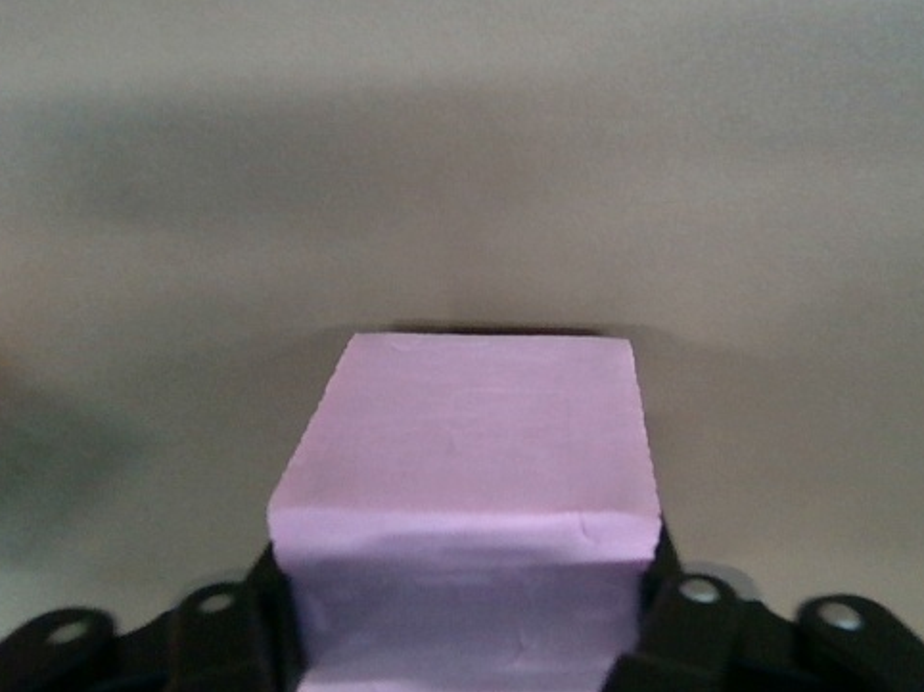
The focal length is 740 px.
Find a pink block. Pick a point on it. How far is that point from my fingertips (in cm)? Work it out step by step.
Where the fingertips would meet: at (479, 516), depth ≈ 16.4 cm
Pink block: at (466, 507), depth ≈ 11.5 cm
Forward = object depth − fingertip depth = 11.5 − 16.4 = -4.9 cm
Right of the fingertips ≈ 0.1 cm
Down from the fingertips ≈ -1.9 cm
Distance = √(forward² + right² + down²) = √((-4.9)² + 0.1² + (-1.9)²) = 5.3 cm
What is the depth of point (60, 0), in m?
0.154
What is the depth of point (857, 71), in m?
0.154
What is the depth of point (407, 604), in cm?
11.8
